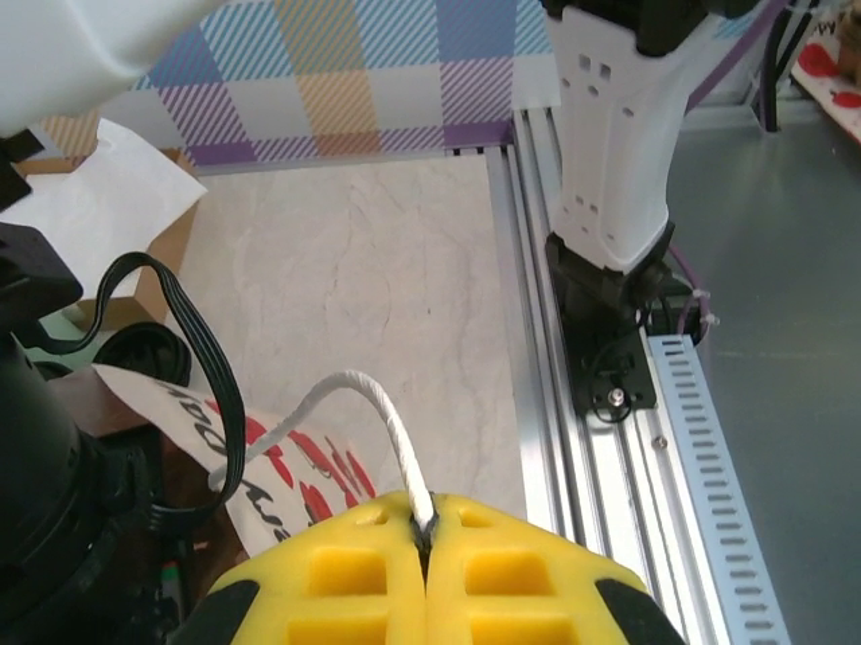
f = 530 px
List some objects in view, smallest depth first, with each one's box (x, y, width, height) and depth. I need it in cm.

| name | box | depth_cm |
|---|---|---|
| cardboard box | [17, 149, 179, 182] | 52.0 |
| white paper sheet | [0, 120, 206, 178] | 58.1 |

